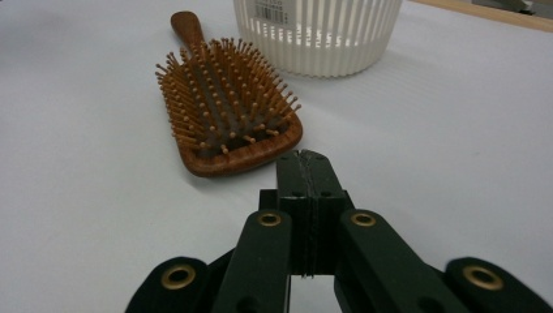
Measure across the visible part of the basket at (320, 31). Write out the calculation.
Physical size: about 12.9 cm
Opposite edges: (243, 38), (389, 38)
Apparent size = 389 - 243 = 146 px
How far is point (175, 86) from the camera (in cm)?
20.5
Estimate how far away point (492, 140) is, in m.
0.196
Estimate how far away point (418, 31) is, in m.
0.305
